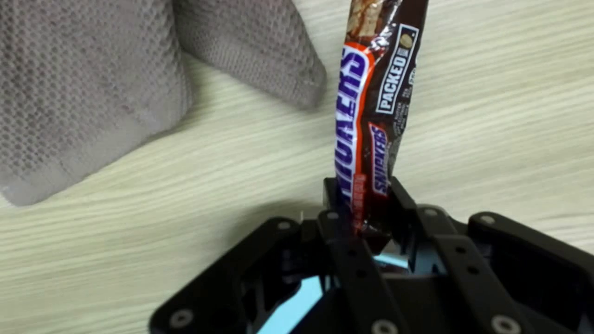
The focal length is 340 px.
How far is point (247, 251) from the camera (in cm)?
10.7
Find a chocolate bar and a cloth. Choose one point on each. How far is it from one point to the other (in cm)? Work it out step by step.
Chocolate bar: at (376, 92), depth ≈ 13.2 cm
Cloth: at (92, 101), depth ≈ 22.3 cm
Gap across the image ≈ 16.7 cm
Depth gap = 22.3 - 13.2 = 9.1 cm
Total distance = √(gap across the image² + depth gap²) = √(16.7² + 9.1²) = 19.0 cm
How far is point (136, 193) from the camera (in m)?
0.24
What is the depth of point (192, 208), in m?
0.24
